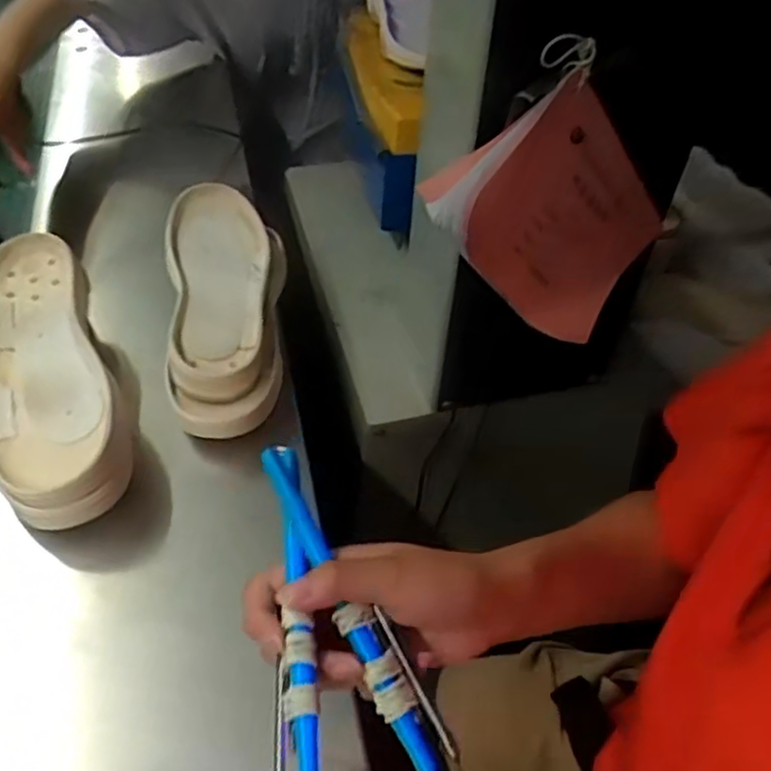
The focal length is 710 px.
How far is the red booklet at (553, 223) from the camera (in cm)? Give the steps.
Opposite edges: (452, 163), (585, 343)
Actual span ≈ 15.9 cm
Apparent span = √((585 - 452)² + (343 - 163)²) = 224 px
Distance from the camera = focal length × actual span / apparent span = 710 × 15.9 / 224 = 50.4 cm
